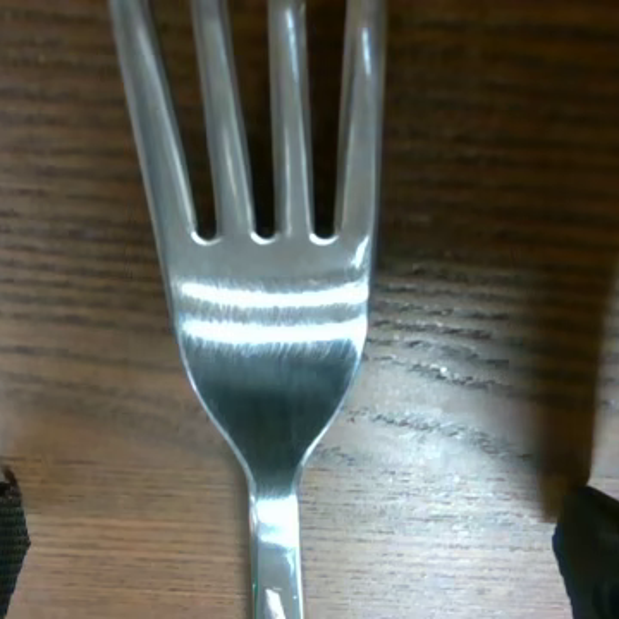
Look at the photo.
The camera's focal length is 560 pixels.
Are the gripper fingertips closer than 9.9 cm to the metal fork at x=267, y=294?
Yes.
